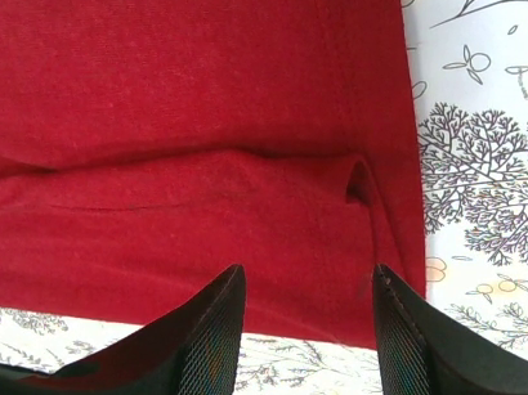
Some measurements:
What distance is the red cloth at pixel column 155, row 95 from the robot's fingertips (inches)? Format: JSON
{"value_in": 3.4}

